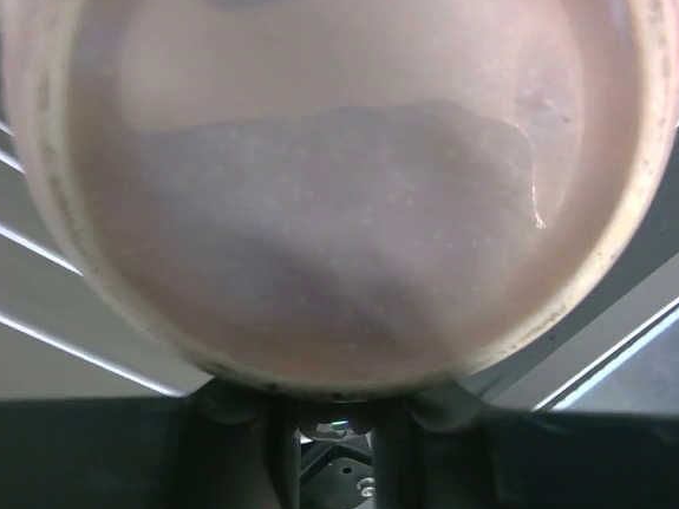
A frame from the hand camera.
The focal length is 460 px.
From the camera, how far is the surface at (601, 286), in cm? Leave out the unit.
25.8

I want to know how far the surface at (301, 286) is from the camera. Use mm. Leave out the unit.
89

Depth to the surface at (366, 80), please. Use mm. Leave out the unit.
81

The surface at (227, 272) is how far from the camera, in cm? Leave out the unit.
8.9

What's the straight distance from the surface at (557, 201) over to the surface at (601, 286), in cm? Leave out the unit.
20.7

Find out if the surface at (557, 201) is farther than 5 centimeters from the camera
yes

